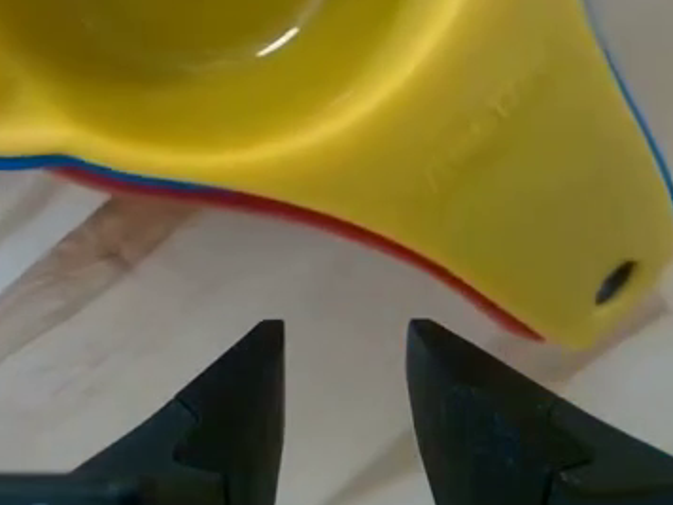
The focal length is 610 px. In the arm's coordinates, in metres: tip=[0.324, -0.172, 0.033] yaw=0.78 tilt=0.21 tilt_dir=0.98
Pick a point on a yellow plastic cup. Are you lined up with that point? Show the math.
Yellow plastic cup: pixel (371, 123)
Going straight down, the gripper lands at: (303, 269)
Offset right in the image ≈ -0.007 m (as if seen from straight overhead; perspective puts the point's pixel right of the landing spot)
Offset up in the image ≈ 0.043 m
Image right, in the arm's axes = (cos(yaw), sin(yaw)) = (cos(0.78), sin(0.78)) = (0.711, 0.703)
Image up, in the arm's axes = (-sin(yaw), cos(yaw)) = (-0.703, 0.711)
Move = offset right × image right + offset up × image up = -0.007 × (0.711, 0.703) + 0.043 × (-0.703, 0.711) = (-0.035, 0.026) m
Target = tip + move = (0.324, -0.172) + (-0.035, 0.026) = (0.289, -0.146) m
Length of the move = √((-0.035)² + 0.026²) = 0.044 m
Lined up (within 0.02 m)? 0.044 ≥ 0.02, so no
